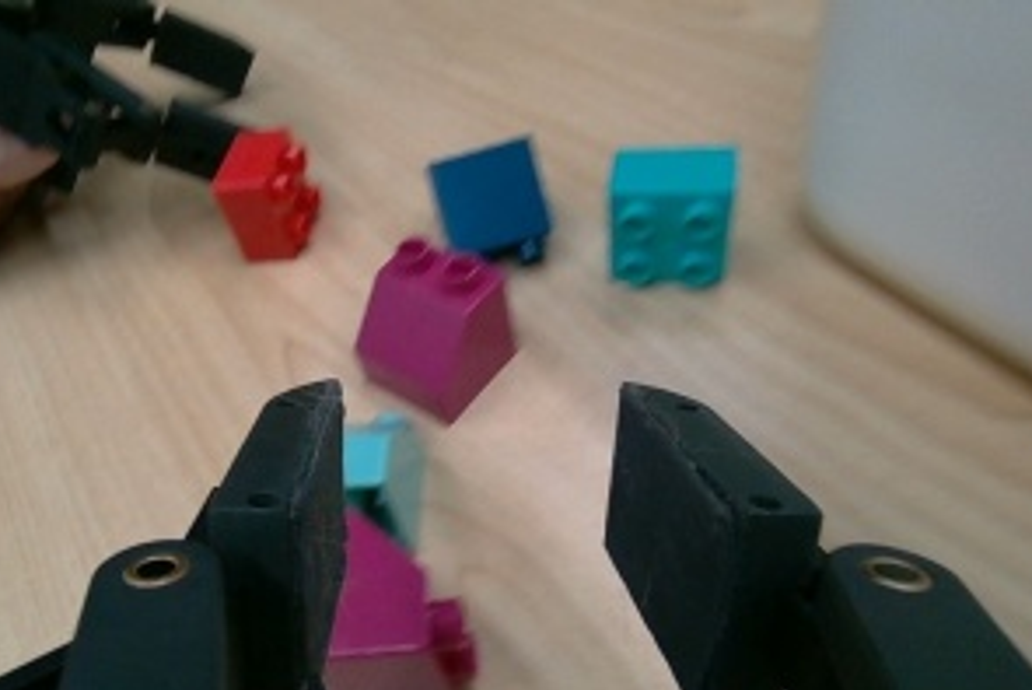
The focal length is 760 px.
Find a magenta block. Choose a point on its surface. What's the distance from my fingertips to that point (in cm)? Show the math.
Where the fingertips would meet: pixel (478, 464), depth ≈ 11.2 cm
Magenta block: pixel (439, 345), depth ≈ 19.2 cm
Forward = object depth − fingertip depth = 19.2 − 11.2 = 8.0 cm
Right of the fingertips ≈ -0.4 cm
Down from the fingertips ≈ -2.5 cm
Distance = √(forward² + right² + down²) = √(8.0² + (-0.4)² + (-2.5)²) = 8.4 cm
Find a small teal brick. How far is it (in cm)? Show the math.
Location: (669, 183)
Edges: (673, 148), (673, 278)
Size in the image = 278 − 148 = 130 px
True size ≈ 3.4 cm
Depth = focal length × true size ÷ size in the image = 760 × 3.4 ÷ 130 = 19.9 cm
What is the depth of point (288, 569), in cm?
7.4
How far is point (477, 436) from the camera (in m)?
0.197
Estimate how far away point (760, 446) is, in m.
0.178
